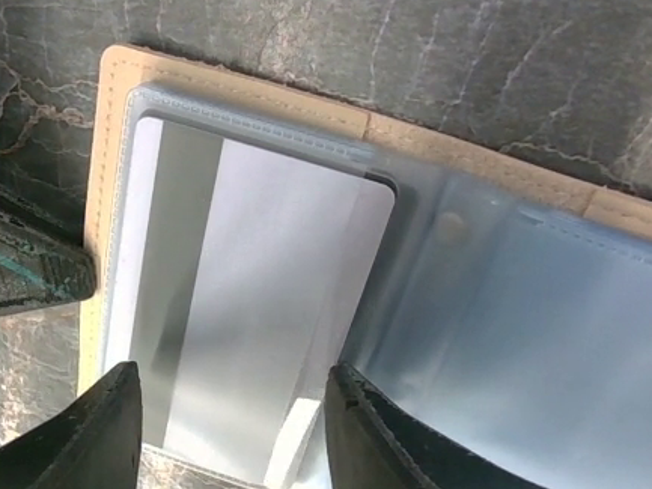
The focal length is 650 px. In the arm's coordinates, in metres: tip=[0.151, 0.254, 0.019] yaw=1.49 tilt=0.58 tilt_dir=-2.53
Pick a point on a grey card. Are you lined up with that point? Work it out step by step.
Grey card: pixel (267, 238)
Where the gripper would land: (239, 365)
Gap right in the picture ≈ 0.006 m
Gap up in the picture ≈ 0.032 m
Picture right, in the arm's axes = (cos(yaw), sin(yaw)) = (cos(1.49), sin(1.49)) = (0.081, 0.997)
Picture up, in the arm's axes = (-sin(yaw), cos(yaw)) = (-0.997, 0.081)
Move = gap right · picture right + gap up · picture up = 0.006 · (0.081, 0.997) + 0.032 · (-0.997, 0.081) = (-0.031, 0.009) m
Goal = tip + move = (0.151, 0.254) + (-0.031, 0.009) = (0.120, 0.263) m
Distance to move = √((-0.031)² + 0.009²) = 0.032 m
Lined up (within 0.02 m)? 0.032 ≥ 0.02, so no
